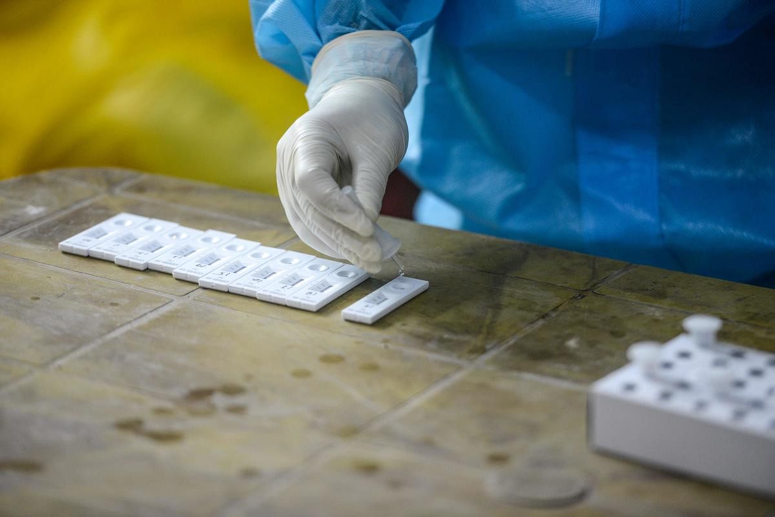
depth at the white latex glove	38 inches
